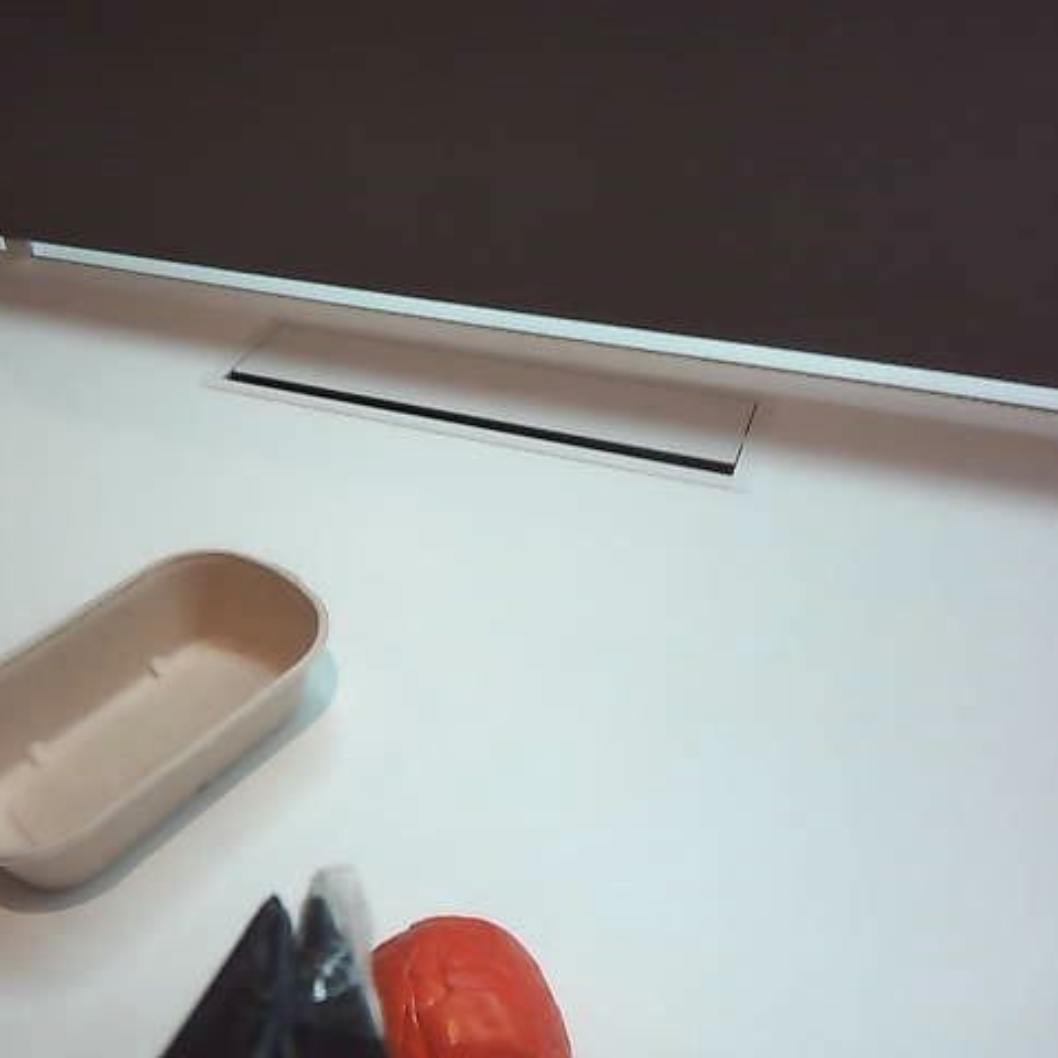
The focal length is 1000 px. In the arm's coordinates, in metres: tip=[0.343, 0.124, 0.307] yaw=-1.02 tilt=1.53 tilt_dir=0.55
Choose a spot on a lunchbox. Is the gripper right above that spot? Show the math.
Lunchbox: at (109, 715)
Where the gripper would land: below the picture
Offset right in the picture ≈ -0.153 m
Offset up in the picture ≈ 0.292 m
Picture right, in the arm's axes = (cos(yaw), sin(yaw)) = (cos(-1.02), sin(-1.02)) = (0.523, -0.852)
Picture up, in the arm's axes = (-sin(yaw), cos(yaw)) = (0.852, 0.523)
Move = offset right × picture right + offset up × picture up = -0.153 × (0.523, -0.852) + 0.292 × (0.852, 0.523) = (0.169, 0.283) m
Goal = tip + move = (0.343, 0.124) + (0.169, 0.283) = (0.512, 0.407) m
Distance to move = √(0.169² + 0.283²) = 0.330 m
Lined up (within 0.02 m)? 0.330 ≥ 0.02, so no
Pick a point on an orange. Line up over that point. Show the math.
Orange: at (472, 995)
Where the gripper would land: below the picture
Offset right in the picture ≈ 0.017 m
Offset up in the picture ≈ 0.109 m
Picture right, in the arm's axes = (cos(yaw), sin(yaw)) = (cos(-1.02), sin(-1.02)) = (0.523, -0.852)
Picture up, in the arm's axes = (-sin(yaw), cos(yaw)) = (0.852, 0.523)
Move = offset right × picture right + offset up × picture up = 0.017 × (0.523, -0.852) + 0.109 × (0.852, 0.523) = (0.102, 0.043) m
Goal = tip + move = (0.343, 0.124) + (0.102, 0.043) = (0.445, 0.167) m
Distance to move = √(0.102² + 0.043²) = 0.111 m
Lined up before the move (within 0.02 m)? 0.111 ≥ 0.02, so no
